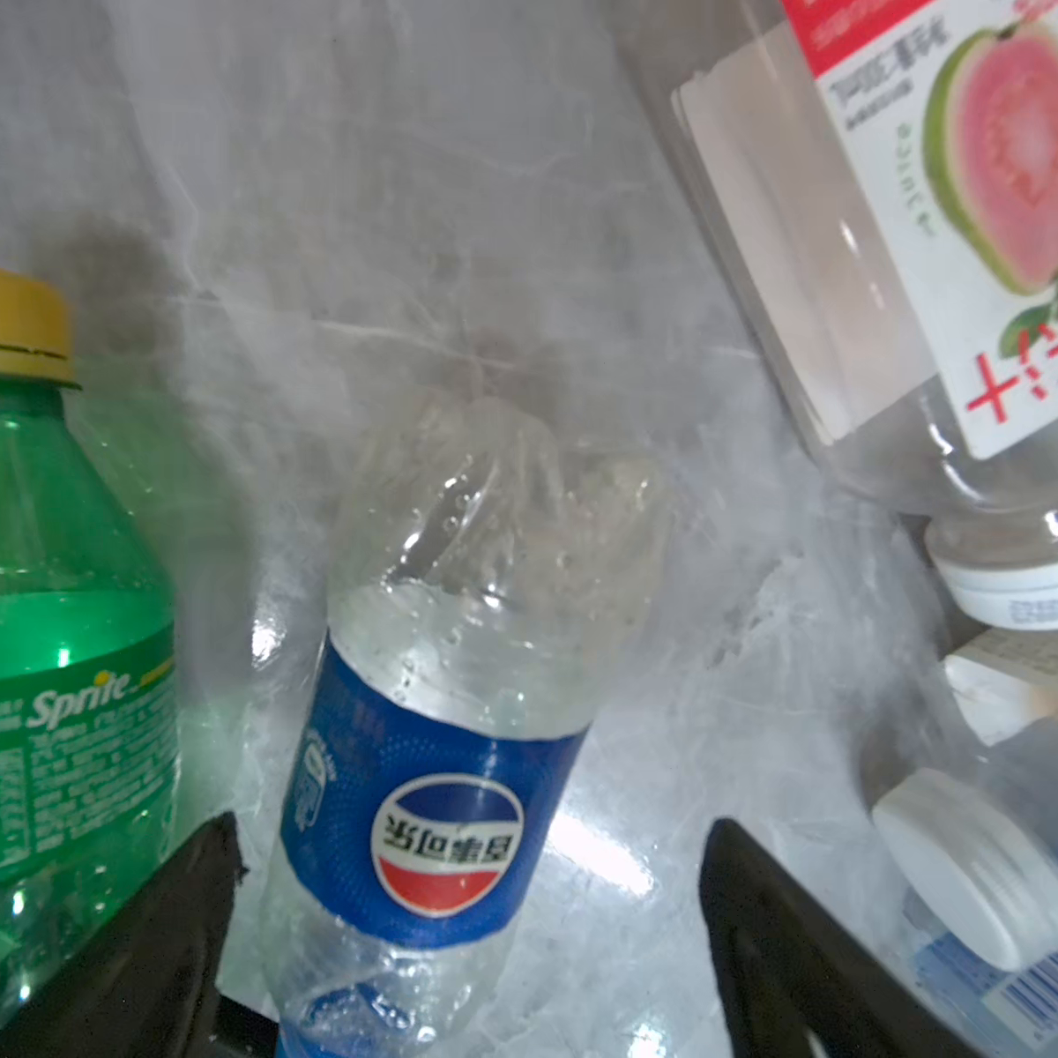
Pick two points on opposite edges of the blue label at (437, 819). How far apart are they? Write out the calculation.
Actual span ≈ 4.8 cm
Endpoints: (293, 769), (540, 855)
Apparent span = √((540 − 293)² + (855 − 769)²) = 262 px
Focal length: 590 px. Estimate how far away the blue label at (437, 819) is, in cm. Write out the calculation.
Distance from the camera = focal length × actual span / apparent span = 590 × 4.8 / 262 = 10.8 cm
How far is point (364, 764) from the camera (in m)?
0.100
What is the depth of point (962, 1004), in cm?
16.0
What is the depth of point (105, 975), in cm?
6.4
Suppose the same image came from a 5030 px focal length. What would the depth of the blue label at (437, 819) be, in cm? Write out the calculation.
Distance from the camera = focal length × actual span / apparent span = 5030 × 4.8 / 262 = 92.2 cm
